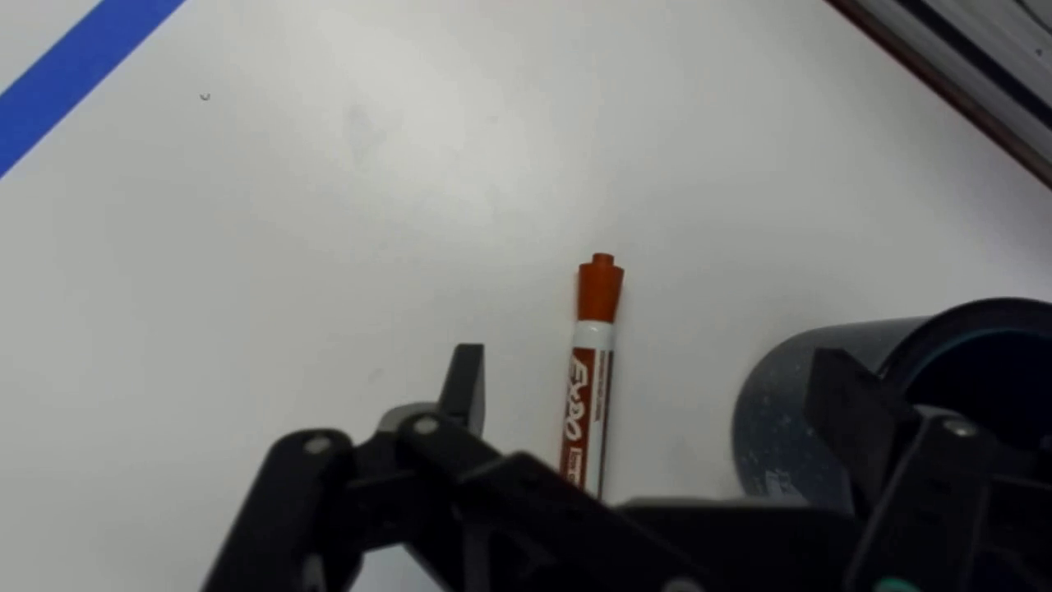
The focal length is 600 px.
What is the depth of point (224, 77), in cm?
25.1
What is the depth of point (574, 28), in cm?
27.0
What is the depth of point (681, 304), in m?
0.262
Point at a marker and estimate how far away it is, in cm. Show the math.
Location: (601, 276)
Edge pixels: (568, 372), (609, 376)
Span in the image = sqrt((609 - 568)^2 + (376 - 372)^2) = 41 px
Physical span: about 1.7 cm
Distance = focal length * physical span / span in the image = 600 * 1.7 / 41 = 24.9 cm
